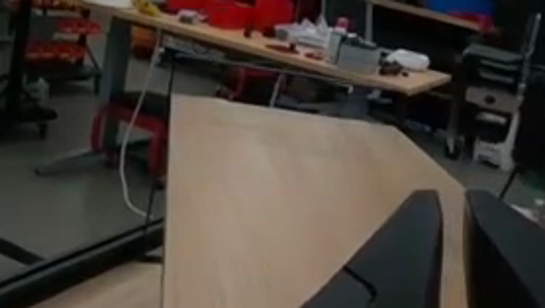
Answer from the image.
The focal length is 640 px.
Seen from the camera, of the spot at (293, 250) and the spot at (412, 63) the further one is the spot at (412, 63).
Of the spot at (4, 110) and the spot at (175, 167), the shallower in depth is the spot at (175, 167).
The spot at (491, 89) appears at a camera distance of 13.8 inches.
